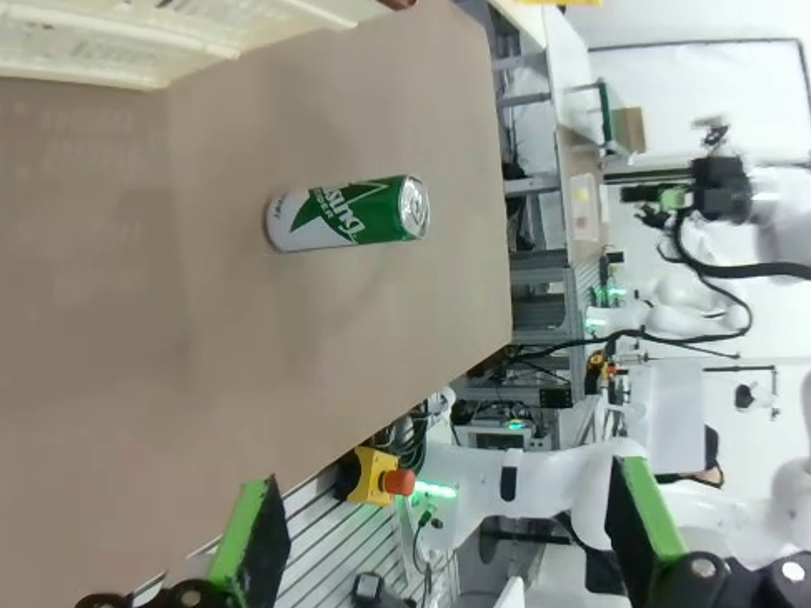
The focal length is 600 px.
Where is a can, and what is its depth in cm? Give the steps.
Pixel: (380, 210)
Opposite edges: (345, 185), (350, 245)
Size in pixels = √((350 - 345)² + (245 - 185)²) = 60 px
Physical size ≈ 4.7 cm
Distance = focal length × physical size / size in pixels = 600 × 4.7 / 60 = 47.0 cm
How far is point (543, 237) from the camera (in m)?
3.706
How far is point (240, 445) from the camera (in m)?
0.469
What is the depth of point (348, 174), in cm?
61.9
